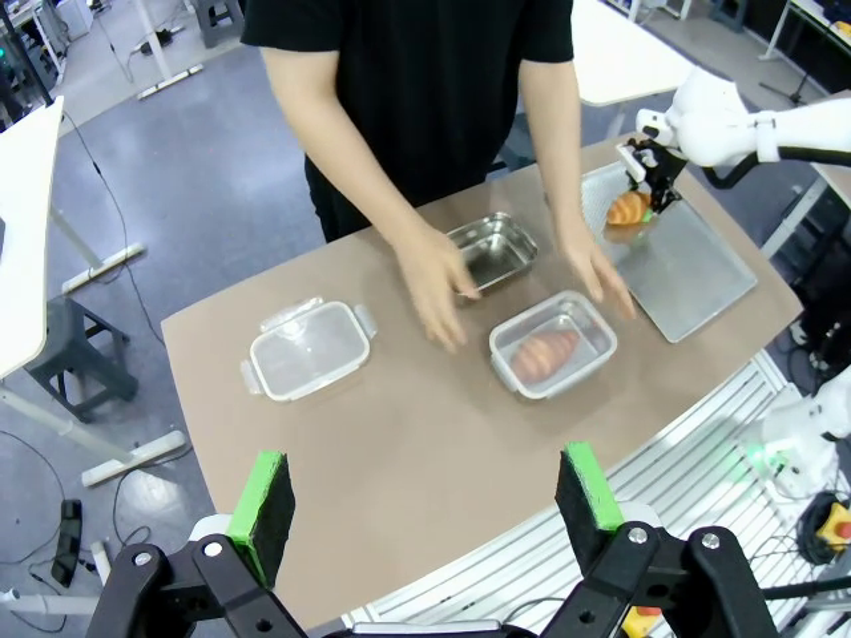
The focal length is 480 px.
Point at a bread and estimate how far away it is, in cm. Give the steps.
Pixel: (539, 358)
Endpoints: (530, 337), (559, 368)
Span in pixels = sqrt((559 - 530)**2 + (368 - 337)**2) = 42 px
Real span ~ 6.9 cm
Distance from the camera = focal length * real span / span in pixels = 480 * 6.9 / 42 = 78.9 cm
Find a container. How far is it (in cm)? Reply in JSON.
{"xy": [565, 311], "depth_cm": 80.0}
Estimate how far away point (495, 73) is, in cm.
72.8
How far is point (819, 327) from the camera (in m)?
1.719
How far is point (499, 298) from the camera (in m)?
0.838
